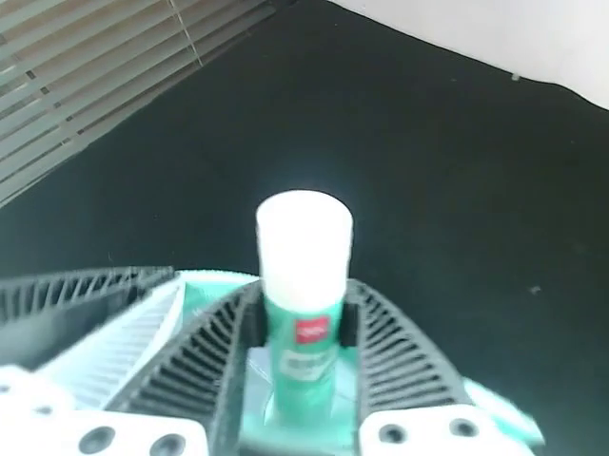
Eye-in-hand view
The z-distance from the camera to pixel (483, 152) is 43 centimetres.
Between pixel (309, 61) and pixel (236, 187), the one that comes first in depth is pixel (236, 187).
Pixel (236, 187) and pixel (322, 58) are 23 centimetres apart.
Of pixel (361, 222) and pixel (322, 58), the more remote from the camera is pixel (322, 58).
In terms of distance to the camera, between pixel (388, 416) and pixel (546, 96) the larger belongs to pixel (546, 96).
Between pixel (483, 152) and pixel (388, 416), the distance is 41 centimetres.
